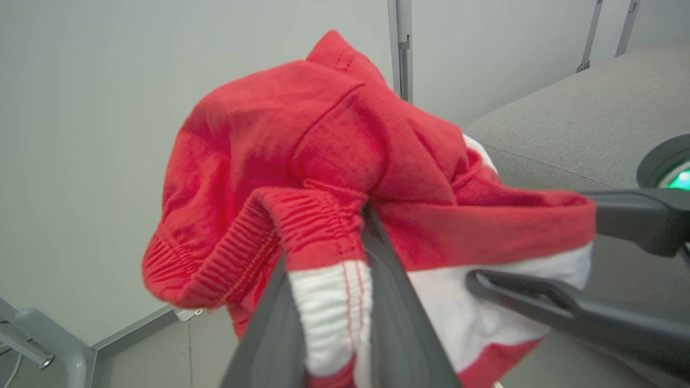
What's the camera-distance offset of pixel (613, 97) beyond pixel (291, 177) in centimetres? Number only.
39.7
What's the camera-distance offset of pixel (98, 68) beyond pixel (478, 236) in centimetres? Number only.
32.3
What's the camera-distance offset of pixel (303, 27) beyond pixel (292, 141) in centimetres? Number only.
47.6
In three-dimensional space, how far apart are pixel (303, 27) and pixel (478, 236) in centimetres? Number only.
60.5
Any idea how far pixel (291, 177) is from pixel (512, 180) in centimetres? Number only.
47.3
the camera and pixel (512, 180) more than 30 centimeters apart? (yes/no)
Yes.
Tell me the distance between pixel (98, 68) and pixel (613, 97). (in centimetres) Number only.
92.7
